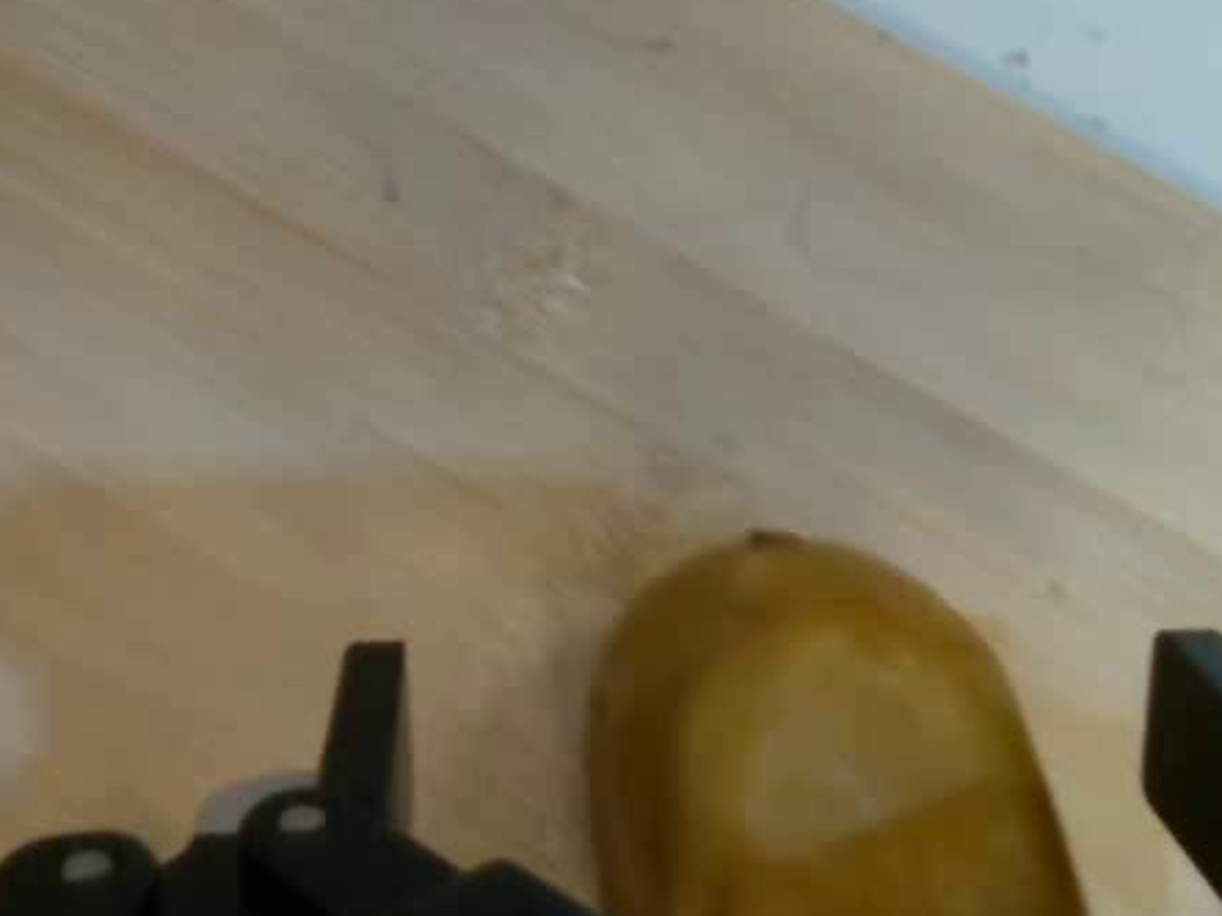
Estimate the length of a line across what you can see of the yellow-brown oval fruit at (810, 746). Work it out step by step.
Physical span ≈ 5.3 cm
Opposite edges: (586, 758), (1030, 736)
Apparent span = √((1030 − 586)² + (758 − 736)²) = 445 px
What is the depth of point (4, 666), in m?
0.235
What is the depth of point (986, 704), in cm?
18.4
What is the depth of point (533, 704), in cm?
23.2
